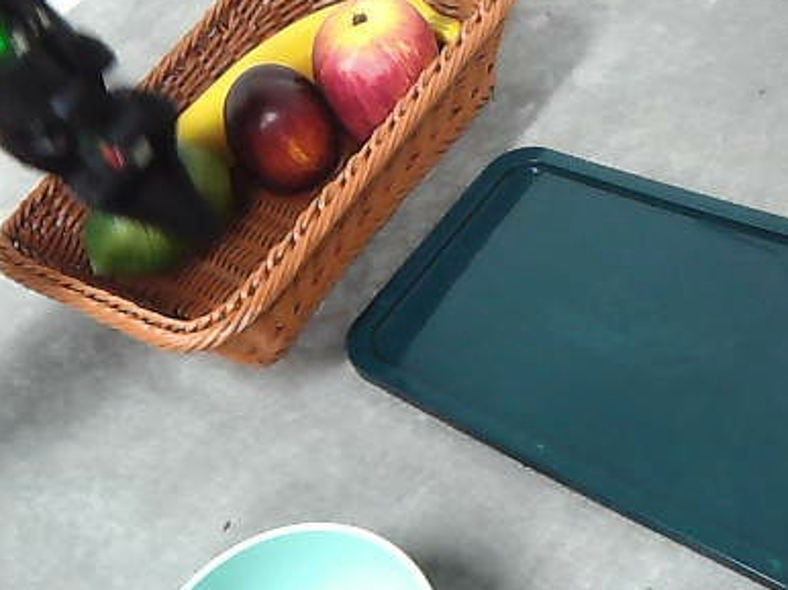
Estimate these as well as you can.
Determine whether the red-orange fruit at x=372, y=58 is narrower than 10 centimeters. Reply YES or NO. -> YES
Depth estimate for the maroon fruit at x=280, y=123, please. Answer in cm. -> 49.1 centimeters
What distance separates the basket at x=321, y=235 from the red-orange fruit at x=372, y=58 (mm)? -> 113 millimeters
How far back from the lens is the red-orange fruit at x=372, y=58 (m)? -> 0.481 meters
